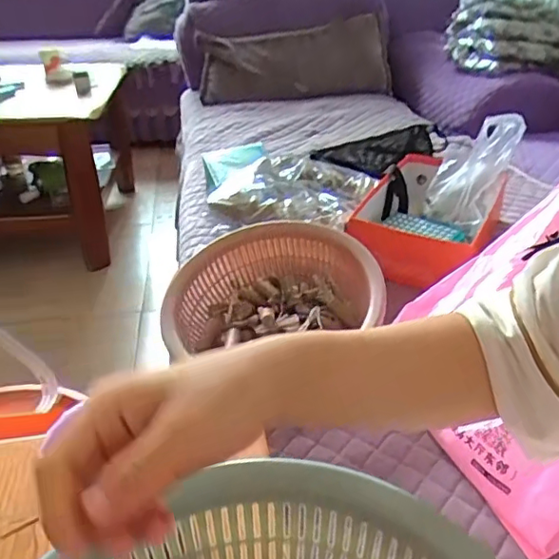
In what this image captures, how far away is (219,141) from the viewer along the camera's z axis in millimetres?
1436

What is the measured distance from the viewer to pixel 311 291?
0.80 meters

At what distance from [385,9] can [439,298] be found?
1286 millimetres

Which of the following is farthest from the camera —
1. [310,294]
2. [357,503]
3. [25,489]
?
[310,294]

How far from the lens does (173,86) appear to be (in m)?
2.15

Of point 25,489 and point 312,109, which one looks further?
point 312,109

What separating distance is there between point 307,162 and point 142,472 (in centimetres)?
88.9

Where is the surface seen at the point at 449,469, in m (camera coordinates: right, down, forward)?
(0.175, 0.195, 0.597)

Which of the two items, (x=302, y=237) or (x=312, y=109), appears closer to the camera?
(x=302, y=237)

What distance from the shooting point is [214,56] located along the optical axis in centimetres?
157.8

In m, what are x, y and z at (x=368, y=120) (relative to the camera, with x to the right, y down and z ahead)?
(0.235, -0.420, 1.528)

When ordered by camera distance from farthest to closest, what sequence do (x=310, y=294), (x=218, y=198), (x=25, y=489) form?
(x=218, y=198)
(x=310, y=294)
(x=25, y=489)

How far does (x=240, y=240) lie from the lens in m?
0.82

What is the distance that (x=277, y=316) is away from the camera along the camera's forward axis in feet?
2.53

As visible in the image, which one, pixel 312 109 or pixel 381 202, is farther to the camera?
pixel 312 109

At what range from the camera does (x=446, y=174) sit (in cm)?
91.6

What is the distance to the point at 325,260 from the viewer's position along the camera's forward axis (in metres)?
0.83

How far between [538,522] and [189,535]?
1.077 ft

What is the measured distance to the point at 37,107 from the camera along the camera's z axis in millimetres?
1491

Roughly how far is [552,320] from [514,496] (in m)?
0.28

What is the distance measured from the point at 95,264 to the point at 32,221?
9.09 inches

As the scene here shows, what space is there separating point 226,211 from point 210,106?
83.1 centimetres

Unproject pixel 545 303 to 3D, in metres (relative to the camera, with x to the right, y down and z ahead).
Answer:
(0.155, 0.014, 0.339)
